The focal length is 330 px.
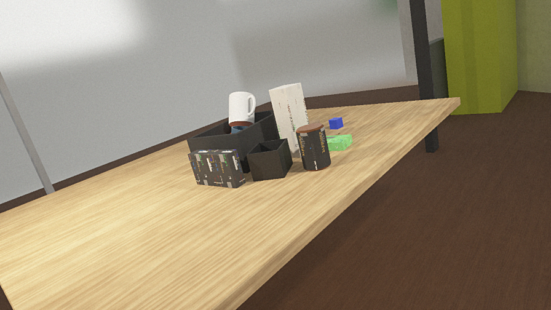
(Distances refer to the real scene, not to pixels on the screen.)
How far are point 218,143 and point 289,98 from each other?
24.5 cm

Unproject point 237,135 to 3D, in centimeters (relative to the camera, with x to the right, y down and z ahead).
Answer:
(-10.8, -5.6, 93.6)

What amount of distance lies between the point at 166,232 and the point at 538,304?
1.154 m

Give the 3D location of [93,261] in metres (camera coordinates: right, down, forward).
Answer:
(-0.364, 0.213, 0.668)

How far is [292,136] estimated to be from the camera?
38.71 inches

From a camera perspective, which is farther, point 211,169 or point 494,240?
point 494,240

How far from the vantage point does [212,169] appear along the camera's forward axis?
0.906 metres

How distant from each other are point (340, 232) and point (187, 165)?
0.893 m

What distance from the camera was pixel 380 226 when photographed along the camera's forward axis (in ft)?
5.498

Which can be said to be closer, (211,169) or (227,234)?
(227,234)

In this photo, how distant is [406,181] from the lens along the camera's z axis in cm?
209.0

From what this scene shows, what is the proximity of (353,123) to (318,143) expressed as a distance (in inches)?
17.73

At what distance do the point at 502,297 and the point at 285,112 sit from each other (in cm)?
94.7

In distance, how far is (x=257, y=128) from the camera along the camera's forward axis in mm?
1022

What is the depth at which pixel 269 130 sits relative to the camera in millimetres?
1077

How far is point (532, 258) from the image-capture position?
48.89 inches

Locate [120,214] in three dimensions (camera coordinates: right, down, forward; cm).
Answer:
(-41.3, 15.8, 89.2)

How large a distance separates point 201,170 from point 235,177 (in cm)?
12.8

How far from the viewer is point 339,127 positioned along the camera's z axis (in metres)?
1.213

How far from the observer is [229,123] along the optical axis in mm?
1154

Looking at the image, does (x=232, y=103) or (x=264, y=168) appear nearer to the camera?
(x=264, y=168)

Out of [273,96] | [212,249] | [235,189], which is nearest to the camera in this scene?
[212,249]

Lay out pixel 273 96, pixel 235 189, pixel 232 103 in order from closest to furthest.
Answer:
pixel 235 189 < pixel 273 96 < pixel 232 103
